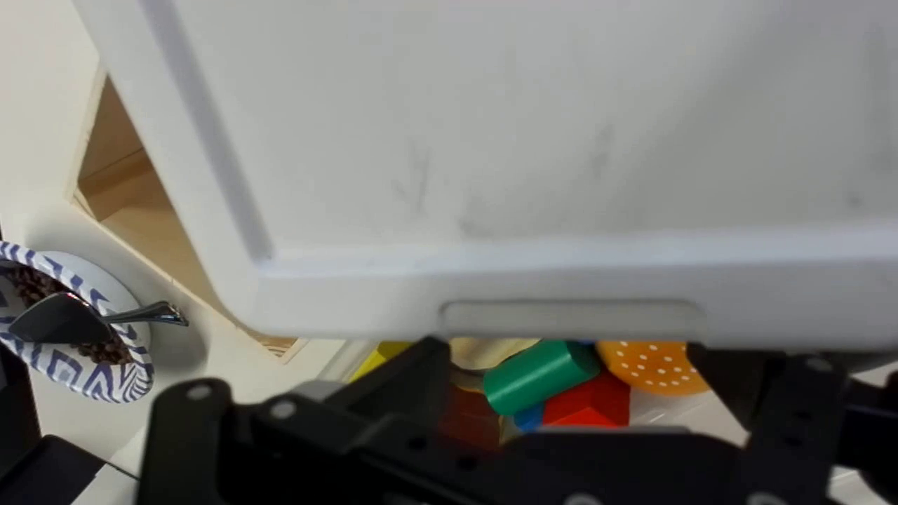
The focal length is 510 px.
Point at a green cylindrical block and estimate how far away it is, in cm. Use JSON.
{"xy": [556, 365], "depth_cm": 26.3}
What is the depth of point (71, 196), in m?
0.245
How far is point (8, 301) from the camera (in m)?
0.395
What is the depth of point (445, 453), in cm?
8.4
